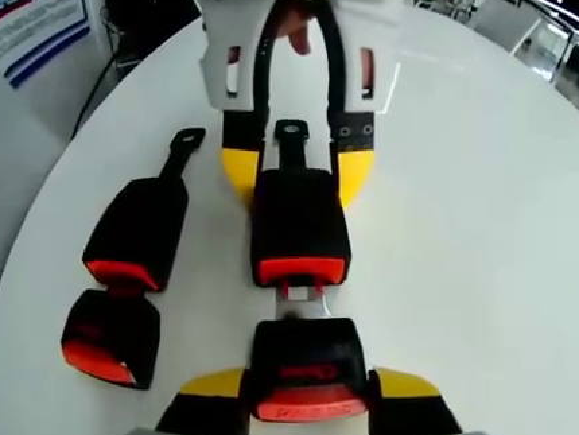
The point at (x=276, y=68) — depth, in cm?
It's 35 cm away.
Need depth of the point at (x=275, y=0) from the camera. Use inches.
Estimated at 4 in.
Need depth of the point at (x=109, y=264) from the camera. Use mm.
The depth is 129 mm.
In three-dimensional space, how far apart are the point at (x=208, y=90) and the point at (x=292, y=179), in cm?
About 7 cm.
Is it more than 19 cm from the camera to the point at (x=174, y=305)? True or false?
False.
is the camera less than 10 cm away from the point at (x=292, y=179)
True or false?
False.
